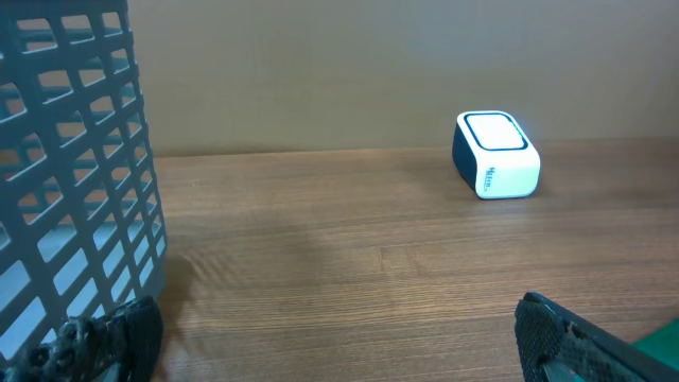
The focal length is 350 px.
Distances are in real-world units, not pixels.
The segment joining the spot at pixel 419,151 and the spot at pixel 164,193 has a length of 16.7 in.
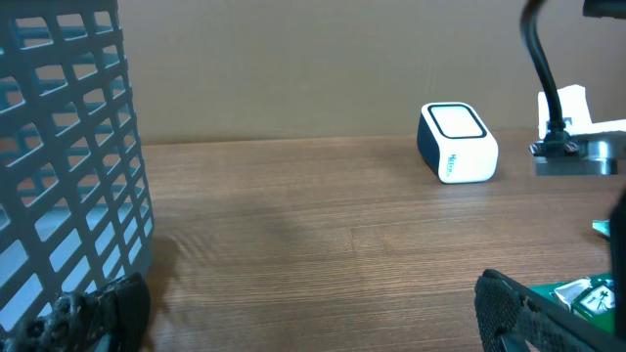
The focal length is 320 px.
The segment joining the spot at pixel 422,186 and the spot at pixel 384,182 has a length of 2.1 in.
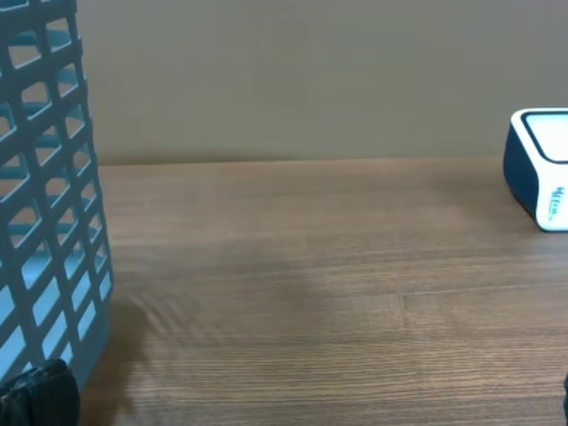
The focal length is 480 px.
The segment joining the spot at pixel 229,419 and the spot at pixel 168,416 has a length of 1.5 in.
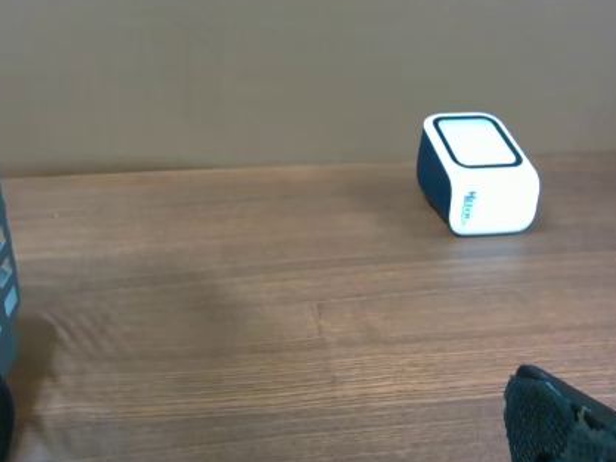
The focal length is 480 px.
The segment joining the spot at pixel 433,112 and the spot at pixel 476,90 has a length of 2.3 in.
